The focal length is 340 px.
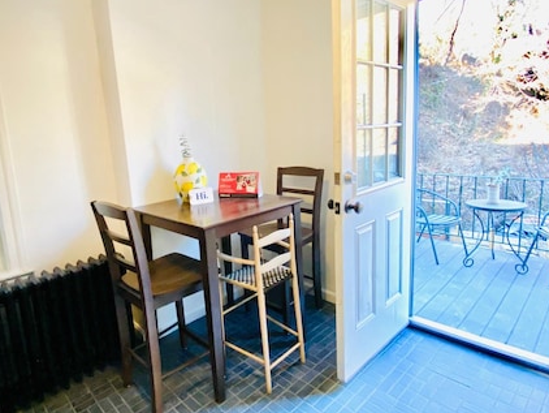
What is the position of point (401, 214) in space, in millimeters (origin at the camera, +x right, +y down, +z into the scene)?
(742, 36, 2211)

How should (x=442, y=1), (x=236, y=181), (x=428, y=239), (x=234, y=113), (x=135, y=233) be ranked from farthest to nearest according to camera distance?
(x=428, y=239)
(x=442, y=1)
(x=234, y=113)
(x=236, y=181)
(x=135, y=233)

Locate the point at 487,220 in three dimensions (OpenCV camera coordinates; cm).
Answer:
(227, 13, 414)

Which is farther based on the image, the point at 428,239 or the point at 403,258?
the point at 428,239

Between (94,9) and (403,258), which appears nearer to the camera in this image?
(94,9)

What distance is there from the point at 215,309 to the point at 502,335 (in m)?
1.82

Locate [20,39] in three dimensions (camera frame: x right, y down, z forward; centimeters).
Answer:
(-135, -89, 161)

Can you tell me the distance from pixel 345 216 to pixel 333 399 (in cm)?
90

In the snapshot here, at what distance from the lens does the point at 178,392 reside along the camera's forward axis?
1.82m

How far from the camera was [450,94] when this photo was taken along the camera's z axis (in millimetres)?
4085

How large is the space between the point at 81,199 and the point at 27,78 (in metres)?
0.74

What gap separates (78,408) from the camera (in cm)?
168

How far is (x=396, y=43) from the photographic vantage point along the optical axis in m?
1.95

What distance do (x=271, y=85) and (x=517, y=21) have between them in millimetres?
2520

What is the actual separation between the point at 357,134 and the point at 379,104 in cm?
32

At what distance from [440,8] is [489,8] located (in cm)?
42

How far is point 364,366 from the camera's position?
2.04 m

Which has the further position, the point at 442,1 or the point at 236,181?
the point at 442,1

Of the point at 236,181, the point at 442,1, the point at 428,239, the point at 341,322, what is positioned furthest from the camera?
the point at 428,239

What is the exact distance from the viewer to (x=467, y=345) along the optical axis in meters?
2.25

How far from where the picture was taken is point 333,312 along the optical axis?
8.57 feet

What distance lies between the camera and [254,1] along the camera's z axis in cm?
261

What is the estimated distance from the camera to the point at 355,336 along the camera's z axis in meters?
1.93
